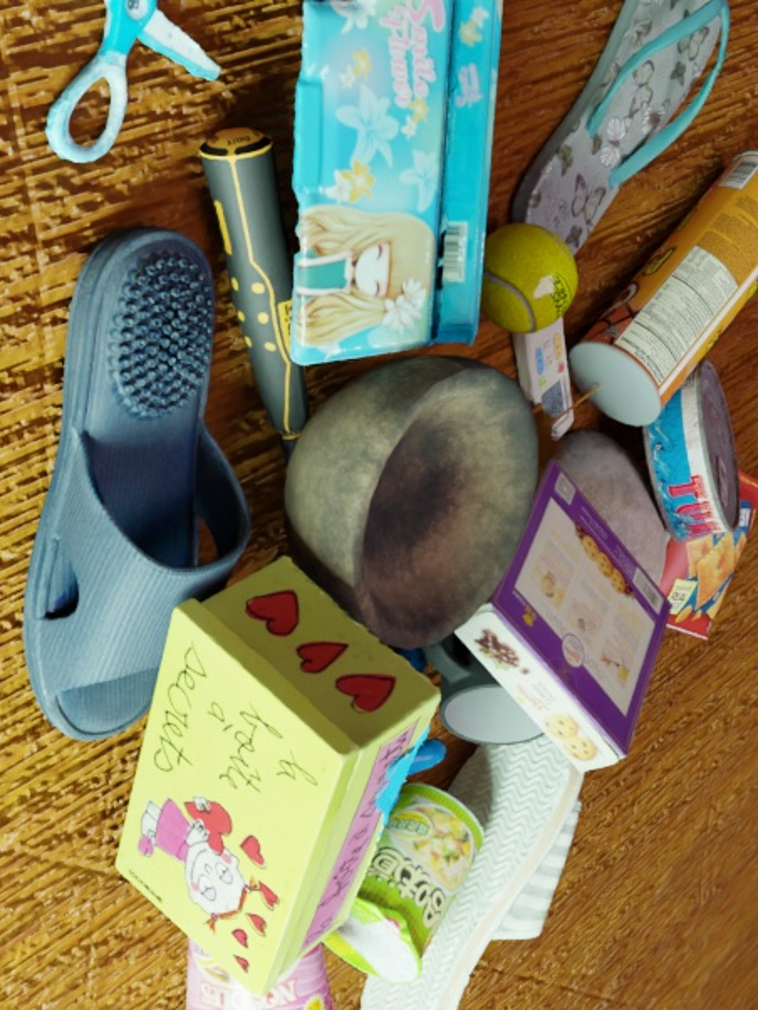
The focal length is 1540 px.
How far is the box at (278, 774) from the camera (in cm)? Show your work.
Edges: (334, 601), (183, 933)
Physical span ~ 19.2 cm
Span in the image = sqrt((334 - 183)**2 + (933 - 601)**2) = 365 px
Distance from the camera = focal length * physical span / span in the image = 1540 * 19.2 / 365 = 81.0 cm
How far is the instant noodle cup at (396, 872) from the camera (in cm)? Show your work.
Edges: (453, 797), (362, 972)
Physical span ~ 13.3 cm
Span in the image = sqrt((453 - 362)**2 + (972 - 797)**2) = 197 px
Distance from the camera = focal length * physical span / span in the image = 1540 * 13.3 / 197 = 104.0 cm
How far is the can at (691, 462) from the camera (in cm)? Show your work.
Edges: (696, 366), (724, 533)
Physical span ~ 12.6 cm
Span in the image = sqrt((724 - 696)**2 + (533 - 366)**2) = 169 px
Distance from the camera = focal length * physical span / span in the image = 1540 * 12.6 / 169 = 114.8 cm
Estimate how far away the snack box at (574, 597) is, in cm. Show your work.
Edges: (553, 462), (592, 770)
Physical span ~ 19.9 cm
Span in the image = sqrt((592 - 553)**2 + (770 - 462)**2) = 310 px
Distance from the camera = focal length * physical span / span in the image = 1540 * 19.9 / 310 = 98.9 cm
